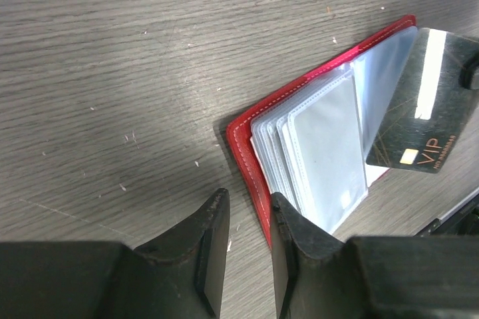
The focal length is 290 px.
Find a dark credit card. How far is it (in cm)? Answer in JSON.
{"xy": [432, 106], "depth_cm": 17.1}
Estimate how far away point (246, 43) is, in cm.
13.4
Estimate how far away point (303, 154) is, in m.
0.15
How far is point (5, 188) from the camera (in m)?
0.10
